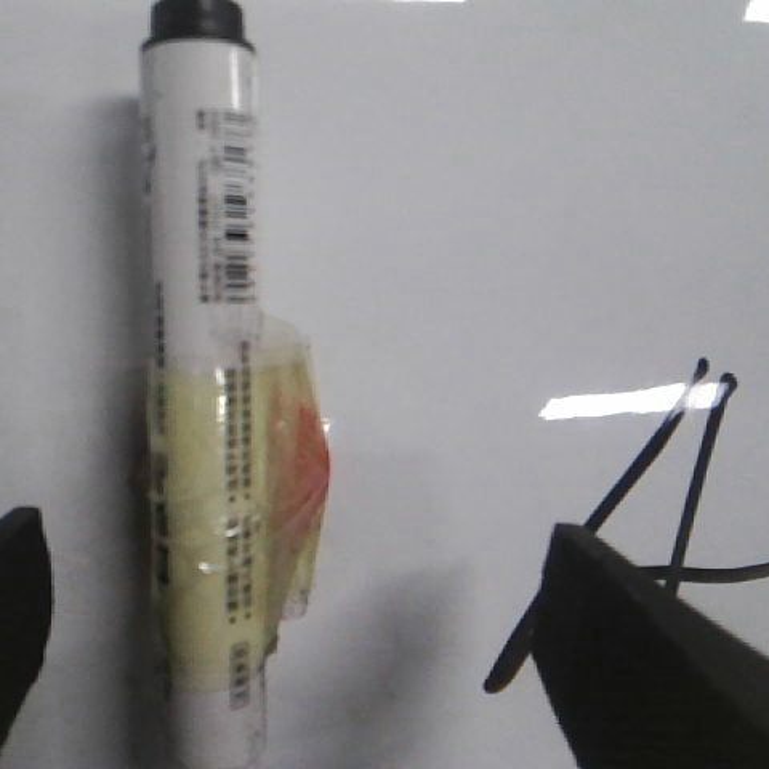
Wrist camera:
depth of the black cap located at (169, 28): 10 centimeters
L/R of the black cap located at (169, 28) w.r.t. gripper: left
tool-frame up/down offset to the black cap located at (169, 28): up 7 centimeters
